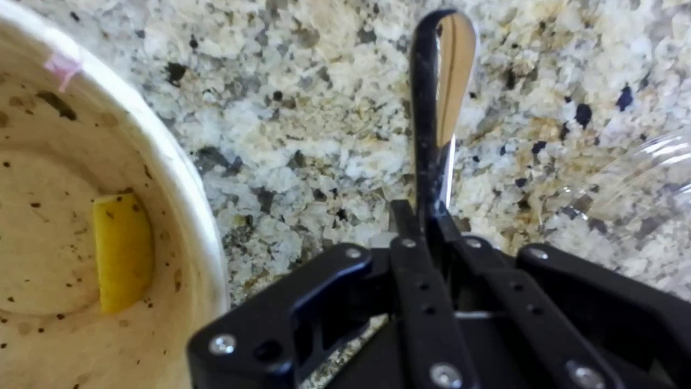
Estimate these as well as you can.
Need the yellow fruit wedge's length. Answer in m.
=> 0.053
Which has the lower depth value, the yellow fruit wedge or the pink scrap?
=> pink scrap
